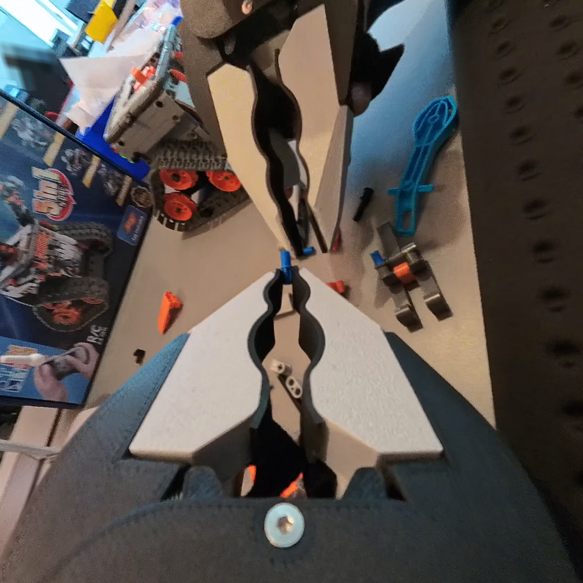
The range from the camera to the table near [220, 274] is 12.3 inches.
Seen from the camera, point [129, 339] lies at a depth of 14.8 inches.
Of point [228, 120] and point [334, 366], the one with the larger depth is point [228, 120].
